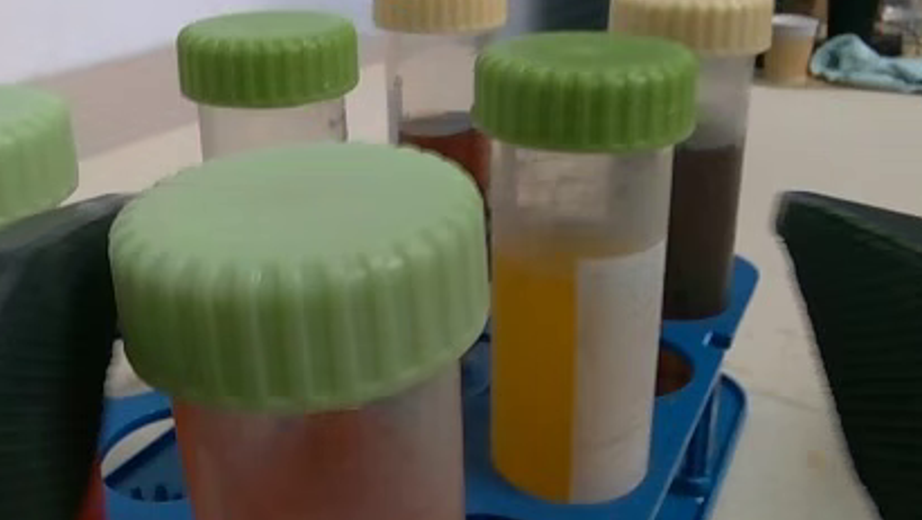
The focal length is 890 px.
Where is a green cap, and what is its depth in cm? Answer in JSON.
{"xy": [309, 278], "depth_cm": 7.0}
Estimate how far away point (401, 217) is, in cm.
7.8
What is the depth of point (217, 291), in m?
0.070
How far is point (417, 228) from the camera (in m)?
0.076
